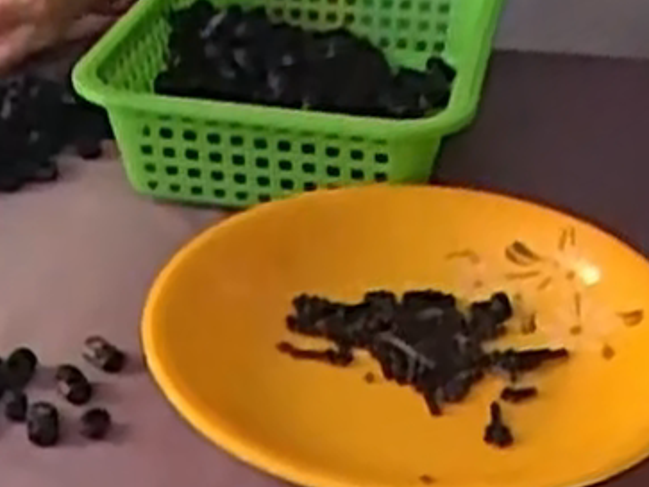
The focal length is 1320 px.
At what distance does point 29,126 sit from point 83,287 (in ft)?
0.55

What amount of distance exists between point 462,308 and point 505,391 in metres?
0.07

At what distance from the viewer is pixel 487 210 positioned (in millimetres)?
696

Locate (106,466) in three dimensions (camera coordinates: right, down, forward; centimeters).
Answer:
(-9.4, 9.6, 56.9)

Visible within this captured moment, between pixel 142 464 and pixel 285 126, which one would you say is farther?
pixel 285 126

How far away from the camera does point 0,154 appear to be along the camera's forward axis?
2.574 ft

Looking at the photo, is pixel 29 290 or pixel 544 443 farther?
pixel 29 290

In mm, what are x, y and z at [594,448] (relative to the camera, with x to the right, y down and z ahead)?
(110, 83, 539)

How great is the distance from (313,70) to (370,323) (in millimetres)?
225

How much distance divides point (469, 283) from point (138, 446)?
0.655 feet

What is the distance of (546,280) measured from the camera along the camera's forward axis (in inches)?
26.57

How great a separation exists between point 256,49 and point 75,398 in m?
0.31

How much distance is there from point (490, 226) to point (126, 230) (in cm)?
20.2

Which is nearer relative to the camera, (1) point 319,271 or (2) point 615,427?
(2) point 615,427

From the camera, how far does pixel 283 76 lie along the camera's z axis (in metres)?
0.80

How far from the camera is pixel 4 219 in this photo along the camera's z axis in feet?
2.46

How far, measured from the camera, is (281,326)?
0.65 metres

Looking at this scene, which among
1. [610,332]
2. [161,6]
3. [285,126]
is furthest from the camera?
[161,6]

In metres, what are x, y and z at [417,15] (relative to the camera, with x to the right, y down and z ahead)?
(0.067, -0.164, 0.955)

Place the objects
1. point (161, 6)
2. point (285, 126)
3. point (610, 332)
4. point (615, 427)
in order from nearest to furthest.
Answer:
1. point (615, 427)
2. point (610, 332)
3. point (285, 126)
4. point (161, 6)

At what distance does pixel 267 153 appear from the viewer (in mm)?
722

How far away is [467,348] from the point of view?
2.094ft

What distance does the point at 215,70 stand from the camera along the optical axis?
0.81 meters
